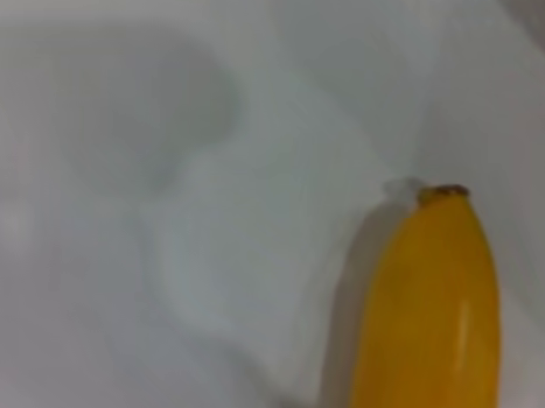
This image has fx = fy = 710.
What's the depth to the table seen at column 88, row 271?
0.219m
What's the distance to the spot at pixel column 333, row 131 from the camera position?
0.233m
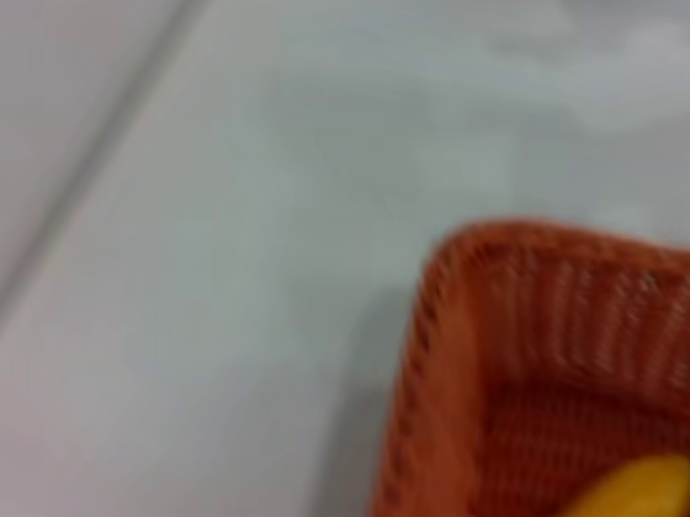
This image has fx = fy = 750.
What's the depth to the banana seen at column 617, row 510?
0.333m
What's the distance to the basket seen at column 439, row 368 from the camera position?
0.309m
